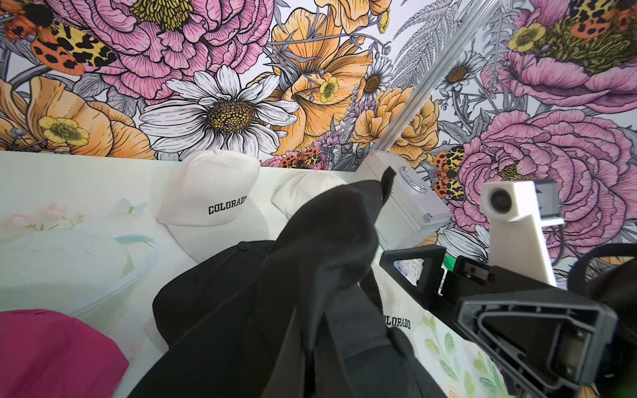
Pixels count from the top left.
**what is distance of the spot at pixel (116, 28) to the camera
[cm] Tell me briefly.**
The distance from the camera to the spot at pixel (116, 28) is 32.7 cm.

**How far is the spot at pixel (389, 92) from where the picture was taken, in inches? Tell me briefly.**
In this image, the depth of the spot at pixel (389, 92) is roughly 27.3 in.

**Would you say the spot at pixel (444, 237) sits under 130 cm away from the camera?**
yep

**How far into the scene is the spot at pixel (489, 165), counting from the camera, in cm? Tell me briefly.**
In camera coordinates, the spot at pixel (489, 165) has a depth of 61.5 cm.

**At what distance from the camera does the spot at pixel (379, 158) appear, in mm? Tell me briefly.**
The camera is separated from the spot at pixel (379, 158) by 662 mm.

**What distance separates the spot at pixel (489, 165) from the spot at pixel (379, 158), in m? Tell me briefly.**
Between the spot at pixel (489, 165) and the spot at pixel (379, 158), the distance is 0.295 m.

